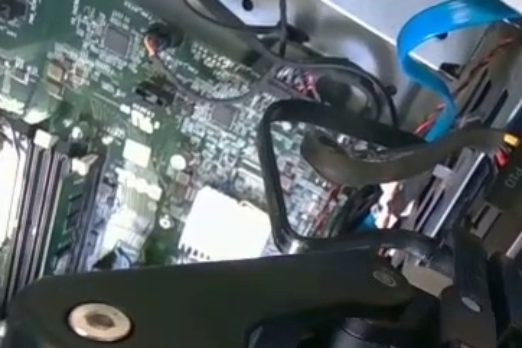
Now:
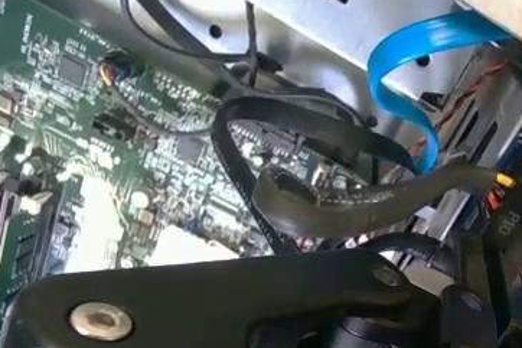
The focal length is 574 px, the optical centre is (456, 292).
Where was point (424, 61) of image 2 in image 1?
[443, 36]
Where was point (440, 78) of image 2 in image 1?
[457, 50]
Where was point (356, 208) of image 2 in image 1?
[384, 163]
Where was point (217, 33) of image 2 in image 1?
[249, 6]
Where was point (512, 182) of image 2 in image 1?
[518, 141]
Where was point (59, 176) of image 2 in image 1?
[104, 140]
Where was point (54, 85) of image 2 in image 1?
[100, 55]
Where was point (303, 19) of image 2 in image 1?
out of view
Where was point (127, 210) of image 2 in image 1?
[165, 171]
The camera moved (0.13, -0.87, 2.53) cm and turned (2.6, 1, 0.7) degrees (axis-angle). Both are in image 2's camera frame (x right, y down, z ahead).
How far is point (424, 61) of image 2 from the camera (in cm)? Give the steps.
Match in image 1: (443, 36)
Lens distortion: small
With the camera's turn undone = (443, 36) rotated by (-2.6, -1, -0.7) degrees = (430, 67)
Parallax in x = 430 - 424 = 6 px, too small to triangulate
Estimated depth ~ 19.2 cm
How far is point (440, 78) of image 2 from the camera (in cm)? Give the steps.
Match in image 1: (457, 50)
Lens distortion: small
With the camera's turn undone = (457, 50) rotated by (-2.6, -1, -0.7) degrees = (444, 80)
Parallax in x = 444 - 440 = 4 px, too small to triangulate
Estimated depth ~ 19.2 cm
